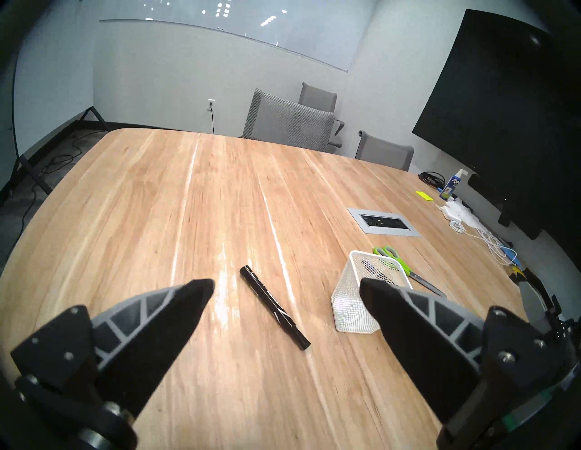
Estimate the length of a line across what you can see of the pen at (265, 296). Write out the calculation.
Physical span ≈ 16.3 cm
Opposite edges: (242, 267), (306, 348)
Span in pixels = √((306 − 242)² + (348 − 267)²) = 103 px
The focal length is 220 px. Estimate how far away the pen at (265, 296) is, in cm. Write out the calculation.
Depth = focal length × physical span / span in pixels = 220 × 16.3 / 103 = 34.8 cm
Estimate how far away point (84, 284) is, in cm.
27.6
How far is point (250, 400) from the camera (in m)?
0.241
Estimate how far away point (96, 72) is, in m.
1.715
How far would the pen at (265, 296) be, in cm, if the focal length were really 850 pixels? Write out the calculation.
Depth = focal length × physical span / span in pixels = 850 × 16.3 / 103 = 134.5 cm
